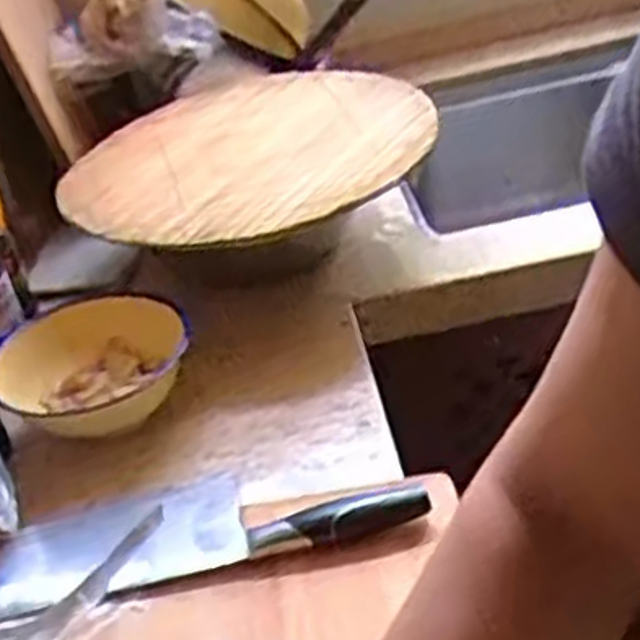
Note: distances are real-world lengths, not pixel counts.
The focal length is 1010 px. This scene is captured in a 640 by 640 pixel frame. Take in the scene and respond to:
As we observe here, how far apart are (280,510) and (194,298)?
31.0 centimetres

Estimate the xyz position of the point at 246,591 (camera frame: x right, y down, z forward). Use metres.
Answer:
(-0.048, 0.178, 0.642)

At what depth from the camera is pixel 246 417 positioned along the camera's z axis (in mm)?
831

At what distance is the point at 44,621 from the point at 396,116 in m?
0.575

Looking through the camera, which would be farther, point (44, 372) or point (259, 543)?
point (44, 372)

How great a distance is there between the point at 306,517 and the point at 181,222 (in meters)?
0.315

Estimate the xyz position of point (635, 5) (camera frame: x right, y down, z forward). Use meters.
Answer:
(0.392, -0.387, 1.341)

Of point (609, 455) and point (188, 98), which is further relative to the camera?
point (188, 98)

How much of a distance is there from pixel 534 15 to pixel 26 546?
91.5 centimetres

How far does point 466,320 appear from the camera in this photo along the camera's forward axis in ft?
3.099

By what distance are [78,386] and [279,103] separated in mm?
370

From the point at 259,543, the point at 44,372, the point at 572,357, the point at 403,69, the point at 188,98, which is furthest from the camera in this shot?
the point at 403,69

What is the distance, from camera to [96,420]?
780 millimetres

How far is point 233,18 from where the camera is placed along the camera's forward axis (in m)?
1.166

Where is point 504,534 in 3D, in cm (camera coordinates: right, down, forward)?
(7.1, 8.4, 38.9)

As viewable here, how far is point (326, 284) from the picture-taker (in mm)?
953

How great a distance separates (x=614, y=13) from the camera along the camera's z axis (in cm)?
134.3

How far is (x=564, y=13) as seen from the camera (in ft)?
4.304

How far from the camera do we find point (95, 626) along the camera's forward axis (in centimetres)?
63.3

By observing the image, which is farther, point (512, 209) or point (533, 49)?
point (512, 209)

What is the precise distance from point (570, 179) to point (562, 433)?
115.2 centimetres

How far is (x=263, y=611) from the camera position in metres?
0.630

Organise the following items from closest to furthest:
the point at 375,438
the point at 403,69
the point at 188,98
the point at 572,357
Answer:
the point at 572,357
the point at 375,438
the point at 188,98
the point at 403,69
